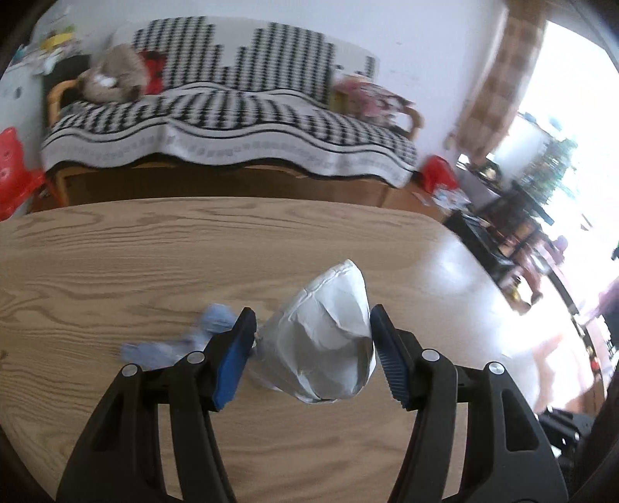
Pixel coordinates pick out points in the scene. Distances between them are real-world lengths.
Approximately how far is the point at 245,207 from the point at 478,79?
2.51m

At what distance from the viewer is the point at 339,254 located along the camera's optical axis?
34.8 cm

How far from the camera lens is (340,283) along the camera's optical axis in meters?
0.10

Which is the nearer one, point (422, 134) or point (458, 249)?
point (458, 249)

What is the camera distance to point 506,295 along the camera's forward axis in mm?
1222

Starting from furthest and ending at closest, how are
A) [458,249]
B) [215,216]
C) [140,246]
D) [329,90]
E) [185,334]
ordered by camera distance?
[329,90], [458,249], [215,216], [140,246], [185,334]

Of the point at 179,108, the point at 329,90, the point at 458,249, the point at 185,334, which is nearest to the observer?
the point at 185,334

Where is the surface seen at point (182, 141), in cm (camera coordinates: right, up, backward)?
(-42.0, 35.8, -63.3)

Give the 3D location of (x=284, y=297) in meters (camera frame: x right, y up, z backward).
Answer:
(-0.031, -0.053, -0.268)

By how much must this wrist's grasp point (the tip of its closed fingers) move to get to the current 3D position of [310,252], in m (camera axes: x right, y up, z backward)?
(-0.001, 0.033, -0.203)

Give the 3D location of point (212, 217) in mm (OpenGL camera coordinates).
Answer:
(-145, 49, -329)

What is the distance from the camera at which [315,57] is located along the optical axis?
1.00 m

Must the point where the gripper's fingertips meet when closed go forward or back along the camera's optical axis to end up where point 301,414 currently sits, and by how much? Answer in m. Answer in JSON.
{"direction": "forward", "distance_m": 0.048}

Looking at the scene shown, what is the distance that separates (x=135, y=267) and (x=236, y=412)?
200mm

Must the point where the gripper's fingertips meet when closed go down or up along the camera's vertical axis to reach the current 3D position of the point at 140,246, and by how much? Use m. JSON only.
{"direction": "up", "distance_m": 0.041}

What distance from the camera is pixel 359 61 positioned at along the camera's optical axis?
42.23 inches

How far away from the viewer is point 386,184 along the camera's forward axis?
1027mm

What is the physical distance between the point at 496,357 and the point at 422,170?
216.2cm

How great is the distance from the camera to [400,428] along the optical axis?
182 mm

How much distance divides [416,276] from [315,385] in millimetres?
319

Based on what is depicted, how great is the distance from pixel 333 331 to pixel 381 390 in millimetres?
179

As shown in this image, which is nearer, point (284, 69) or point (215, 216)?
point (215, 216)

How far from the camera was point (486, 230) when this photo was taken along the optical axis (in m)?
1.16

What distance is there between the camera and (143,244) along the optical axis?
0.839 ft

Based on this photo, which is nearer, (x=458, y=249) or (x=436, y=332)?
(x=436, y=332)

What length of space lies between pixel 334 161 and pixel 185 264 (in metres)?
0.75

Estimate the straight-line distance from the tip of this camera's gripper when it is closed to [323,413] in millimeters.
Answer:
129
